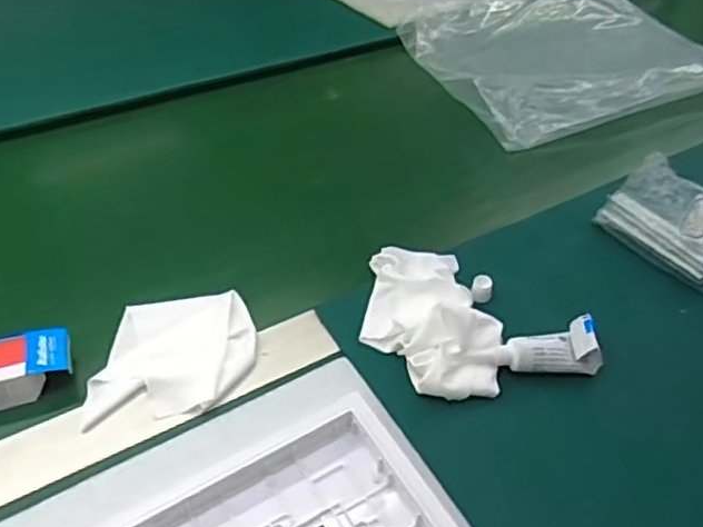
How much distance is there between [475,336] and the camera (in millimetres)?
503

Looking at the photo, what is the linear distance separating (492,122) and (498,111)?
0.018 m

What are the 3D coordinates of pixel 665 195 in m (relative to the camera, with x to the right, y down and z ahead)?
(0.281, -0.061, 0.588)

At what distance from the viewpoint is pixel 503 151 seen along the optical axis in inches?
28.61

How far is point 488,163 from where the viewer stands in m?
0.721

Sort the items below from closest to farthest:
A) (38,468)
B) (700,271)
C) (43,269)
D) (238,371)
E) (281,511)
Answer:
1. (281,511)
2. (38,468)
3. (238,371)
4. (700,271)
5. (43,269)

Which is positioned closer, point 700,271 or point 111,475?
point 111,475

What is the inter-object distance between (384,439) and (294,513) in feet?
0.224

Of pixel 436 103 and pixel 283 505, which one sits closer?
pixel 283 505

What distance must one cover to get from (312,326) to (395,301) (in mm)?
69

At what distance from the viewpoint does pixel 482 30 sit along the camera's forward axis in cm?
94.8

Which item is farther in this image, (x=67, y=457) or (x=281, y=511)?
(x=67, y=457)

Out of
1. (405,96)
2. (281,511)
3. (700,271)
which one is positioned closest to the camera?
(281,511)

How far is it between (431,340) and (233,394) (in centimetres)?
14.7

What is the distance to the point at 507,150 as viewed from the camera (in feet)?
2.396

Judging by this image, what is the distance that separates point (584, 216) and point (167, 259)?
1.468 feet

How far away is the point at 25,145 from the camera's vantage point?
84.6 centimetres

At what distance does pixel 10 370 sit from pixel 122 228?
1.025ft

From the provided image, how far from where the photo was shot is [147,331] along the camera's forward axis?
53.9 centimetres

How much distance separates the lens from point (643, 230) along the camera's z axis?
593 millimetres

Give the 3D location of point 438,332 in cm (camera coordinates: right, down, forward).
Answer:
(6.5, 5.1, 49.9)

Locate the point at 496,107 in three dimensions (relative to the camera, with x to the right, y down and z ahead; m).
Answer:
(0.166, -0.178, 0.757)

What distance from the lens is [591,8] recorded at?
98.9 cm
